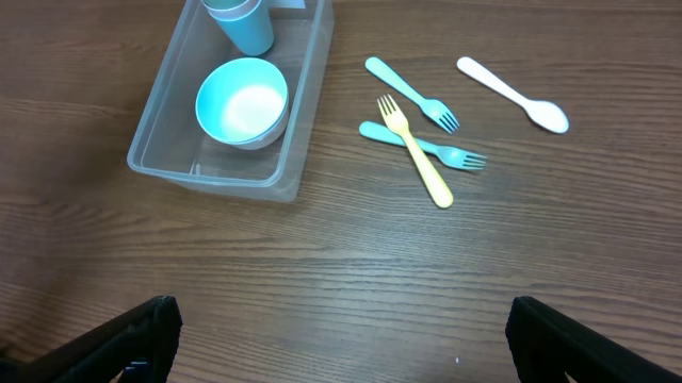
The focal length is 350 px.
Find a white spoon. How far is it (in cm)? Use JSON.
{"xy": [546, 113], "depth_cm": 41.1}
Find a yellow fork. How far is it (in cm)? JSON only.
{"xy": [391, 113], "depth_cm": 44.2}
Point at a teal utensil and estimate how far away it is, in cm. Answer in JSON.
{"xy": [458, 159], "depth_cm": 41.5}
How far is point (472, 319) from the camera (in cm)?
36.3
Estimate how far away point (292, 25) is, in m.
0.534
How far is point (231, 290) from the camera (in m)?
0.418
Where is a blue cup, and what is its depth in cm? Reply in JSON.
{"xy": [245, 22], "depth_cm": 44.8}
